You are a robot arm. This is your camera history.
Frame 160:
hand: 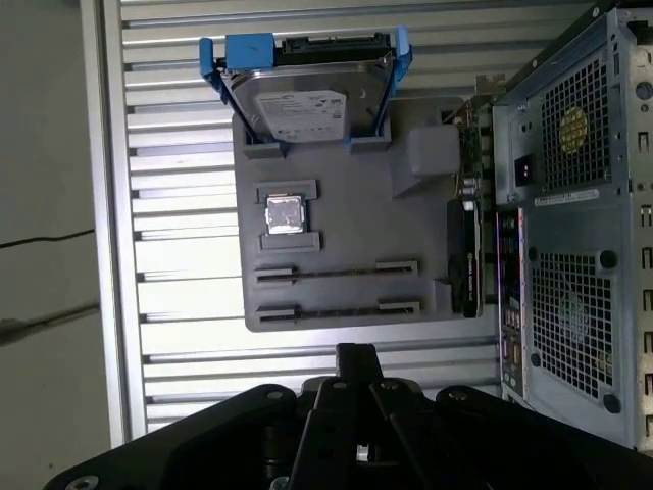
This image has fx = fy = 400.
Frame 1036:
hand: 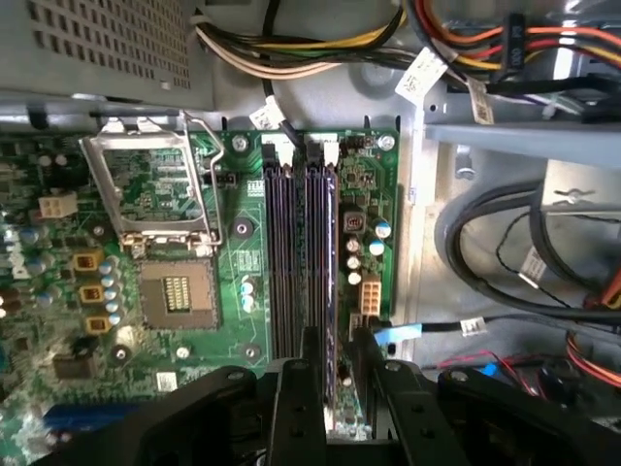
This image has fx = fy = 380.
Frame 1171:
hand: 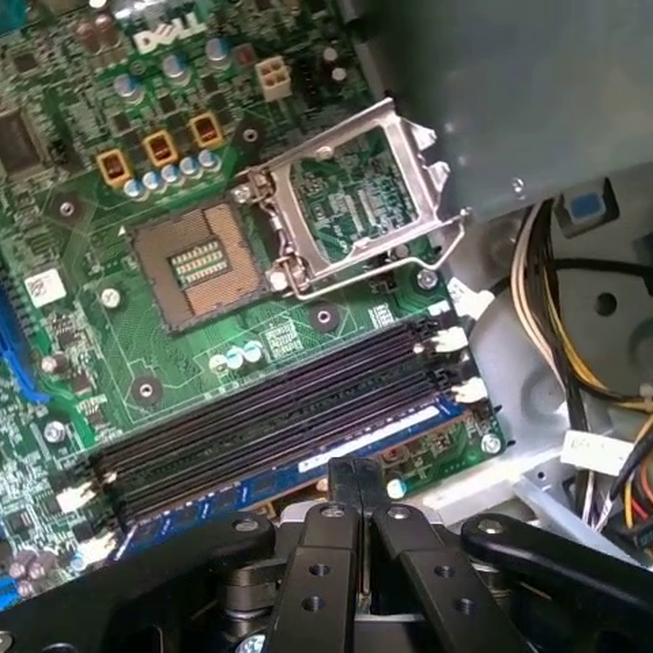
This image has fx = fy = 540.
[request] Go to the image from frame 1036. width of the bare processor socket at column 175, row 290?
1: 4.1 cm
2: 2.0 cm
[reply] 1
